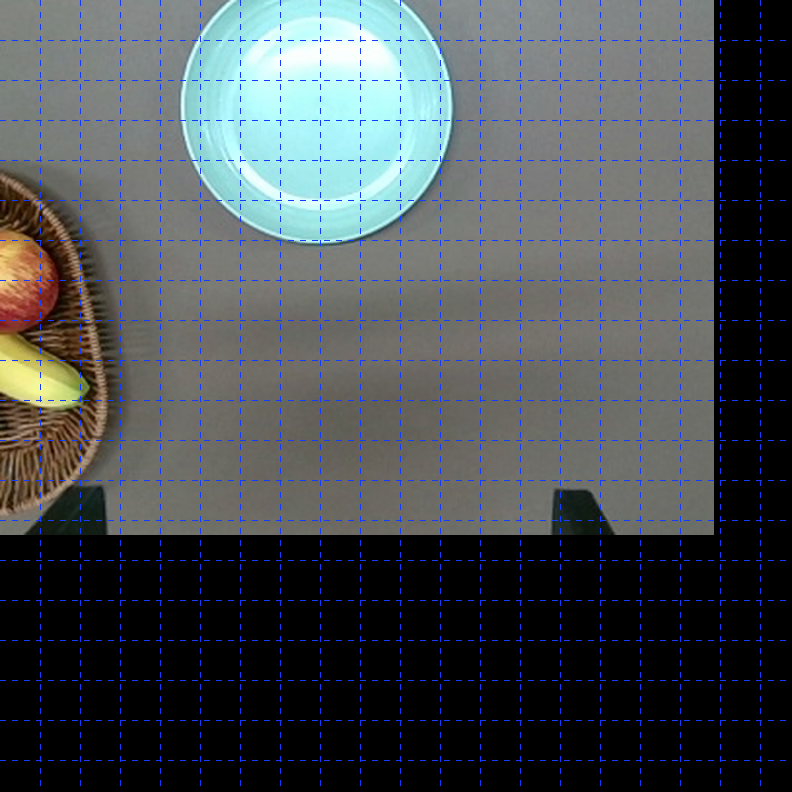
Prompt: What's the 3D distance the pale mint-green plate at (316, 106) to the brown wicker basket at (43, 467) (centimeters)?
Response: 36.0

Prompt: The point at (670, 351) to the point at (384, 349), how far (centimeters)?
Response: 22.4

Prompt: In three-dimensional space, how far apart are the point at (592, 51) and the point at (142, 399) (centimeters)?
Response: 44.6

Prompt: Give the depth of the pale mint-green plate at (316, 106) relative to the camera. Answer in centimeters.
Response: 56.2

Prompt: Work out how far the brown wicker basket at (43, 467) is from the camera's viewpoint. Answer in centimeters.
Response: 61.7

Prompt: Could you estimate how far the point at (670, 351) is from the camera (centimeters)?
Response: 58.6

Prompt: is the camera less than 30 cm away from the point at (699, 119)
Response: No.

